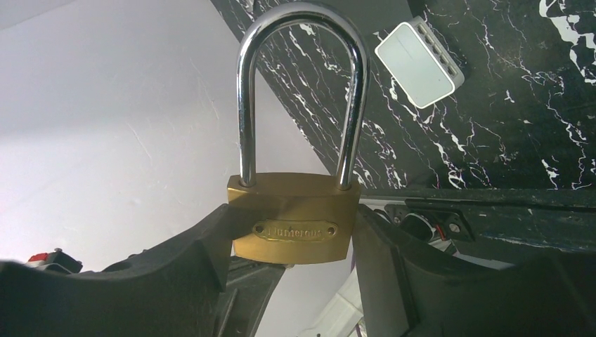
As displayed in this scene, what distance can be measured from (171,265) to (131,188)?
2.323ft

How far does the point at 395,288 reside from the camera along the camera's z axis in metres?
0.082

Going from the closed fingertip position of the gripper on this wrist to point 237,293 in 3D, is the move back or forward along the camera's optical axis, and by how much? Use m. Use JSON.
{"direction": "forward", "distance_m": 0.052}

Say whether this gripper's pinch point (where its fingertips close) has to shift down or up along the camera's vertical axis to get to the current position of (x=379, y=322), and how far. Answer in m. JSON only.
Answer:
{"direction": "down", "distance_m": 0.031}

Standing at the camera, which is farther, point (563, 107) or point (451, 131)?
point (451, 131)

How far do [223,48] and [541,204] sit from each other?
0.740 meters

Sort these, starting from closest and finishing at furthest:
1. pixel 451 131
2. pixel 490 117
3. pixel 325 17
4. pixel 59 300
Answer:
pixel 59 300
pixel 325 17
pixel 490 117
pixel 451 131

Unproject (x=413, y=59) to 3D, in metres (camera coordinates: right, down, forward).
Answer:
(0.142, -0.139, 0.374)

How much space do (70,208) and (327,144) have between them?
0.578 m

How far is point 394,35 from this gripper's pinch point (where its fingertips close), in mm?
316

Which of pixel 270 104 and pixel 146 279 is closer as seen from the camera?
pixel 146 279

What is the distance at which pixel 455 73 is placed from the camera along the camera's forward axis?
35.7cm

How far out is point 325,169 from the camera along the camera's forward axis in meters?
0.824

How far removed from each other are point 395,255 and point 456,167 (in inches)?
17.15

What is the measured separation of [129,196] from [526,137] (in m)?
0.738

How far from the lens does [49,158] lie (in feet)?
2.071

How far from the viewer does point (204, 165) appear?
0.756 m

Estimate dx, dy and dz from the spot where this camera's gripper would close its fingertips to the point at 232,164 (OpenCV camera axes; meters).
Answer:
(-0.162, -0.036, 0.635)

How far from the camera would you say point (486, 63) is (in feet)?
1.091

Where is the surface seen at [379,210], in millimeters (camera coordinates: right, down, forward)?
(177, 86, 667)

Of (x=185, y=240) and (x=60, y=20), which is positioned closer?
(x=185, y=240)

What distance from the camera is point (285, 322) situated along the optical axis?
32.53 inches

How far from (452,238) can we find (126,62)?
31.35 inches

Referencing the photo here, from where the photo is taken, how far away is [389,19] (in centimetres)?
36.1

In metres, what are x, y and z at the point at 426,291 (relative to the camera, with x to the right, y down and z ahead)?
(0.027, 0.025, 0.063)

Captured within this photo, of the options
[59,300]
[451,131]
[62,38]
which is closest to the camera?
[59,300]

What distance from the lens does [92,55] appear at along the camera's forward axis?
2.198 feet
